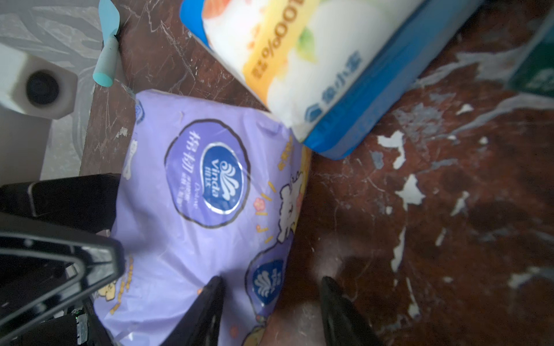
**Check whether the distance from the camera to the purple pack at 194,186 is below 200 millimeters.**
Yes

**What depth does the camera see the blue-and-white pack at 314,75 at?**
52 millimeters, roughly.

**What's the distance to the spot at pixel 355,333 from the camera position?**
The camera is 61 millimeters from the spot at pixel 355,333.

**What's the range from the camera to the spot at pixel 136,277?**
103 millimeters, roughly.

**What's the camera depth reading for the spot at pixel 457,185?**
It's 80 millimeters away.

**What depth does the camera see the spot at pixel 296,200 at?**
Around 92 millimeters.

